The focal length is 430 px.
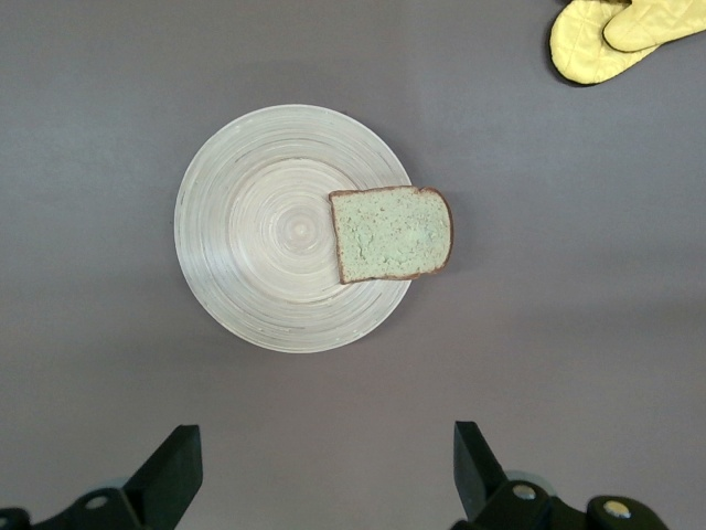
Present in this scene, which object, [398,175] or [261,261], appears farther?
[261,261]

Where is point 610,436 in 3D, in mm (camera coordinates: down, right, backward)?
(237, 362, -603)

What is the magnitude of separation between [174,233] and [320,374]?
0.872 ft

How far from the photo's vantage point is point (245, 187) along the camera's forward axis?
21.06 inches

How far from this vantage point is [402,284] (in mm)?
532

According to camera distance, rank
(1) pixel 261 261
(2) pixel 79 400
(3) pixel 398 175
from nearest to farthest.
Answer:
(3) pixel 398 175 → (1) pixel 261 261 → (2) pixel 79 400

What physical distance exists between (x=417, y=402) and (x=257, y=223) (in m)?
0.327

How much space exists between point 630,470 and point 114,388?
2.448 ft

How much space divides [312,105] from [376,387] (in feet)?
1.253

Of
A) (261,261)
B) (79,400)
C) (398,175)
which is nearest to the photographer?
(398,175)

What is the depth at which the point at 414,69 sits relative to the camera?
52.3 centimetres

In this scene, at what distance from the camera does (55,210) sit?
21.75 inches

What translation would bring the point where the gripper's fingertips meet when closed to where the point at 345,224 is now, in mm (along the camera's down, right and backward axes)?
(-118, -3, -360)

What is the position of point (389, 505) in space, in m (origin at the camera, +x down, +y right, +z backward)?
(0.345, 0.049, -0.623)

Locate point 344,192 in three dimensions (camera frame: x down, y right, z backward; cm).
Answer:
(-9.4, -1.4, -52.3)

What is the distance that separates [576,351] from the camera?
58.1cm

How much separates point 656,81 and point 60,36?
2.398ft

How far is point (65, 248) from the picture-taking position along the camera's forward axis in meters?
0.561

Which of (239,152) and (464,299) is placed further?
(464,299)

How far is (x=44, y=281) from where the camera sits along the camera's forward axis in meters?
0.568

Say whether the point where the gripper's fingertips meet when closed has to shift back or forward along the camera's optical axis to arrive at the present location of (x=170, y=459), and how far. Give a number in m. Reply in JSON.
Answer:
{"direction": "back", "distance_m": 0.038}

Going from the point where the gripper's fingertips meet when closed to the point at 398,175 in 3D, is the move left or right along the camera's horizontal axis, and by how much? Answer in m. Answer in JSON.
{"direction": "right", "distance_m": 0.061}

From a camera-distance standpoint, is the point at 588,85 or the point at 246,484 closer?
the point at 588,85

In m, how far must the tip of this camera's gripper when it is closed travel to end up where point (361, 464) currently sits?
0.498

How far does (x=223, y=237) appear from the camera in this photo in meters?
0.543

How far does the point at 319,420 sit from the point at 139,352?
0.266m

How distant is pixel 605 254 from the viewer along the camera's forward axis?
556 millimetres
